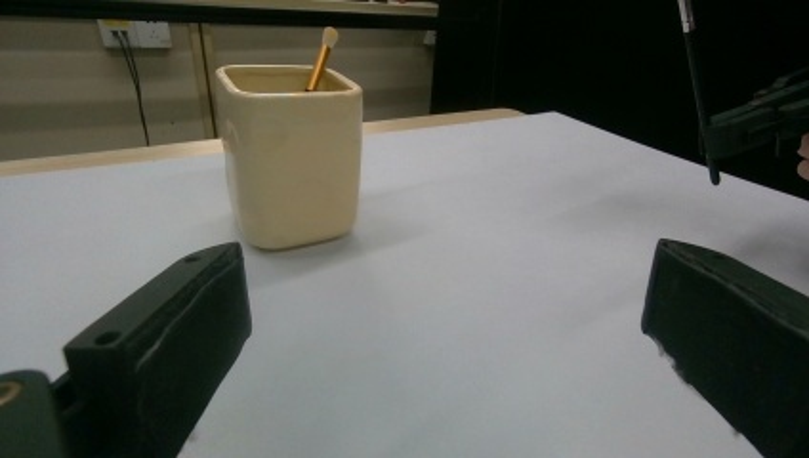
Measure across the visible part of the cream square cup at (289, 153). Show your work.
Actual size ~ 13.3 cm
Endpoints: (289, 65), (289, 247)
Size in the image = 247 - 65 = 182 px
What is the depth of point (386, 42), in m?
1.714
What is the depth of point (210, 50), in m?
1.345
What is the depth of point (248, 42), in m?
1.406
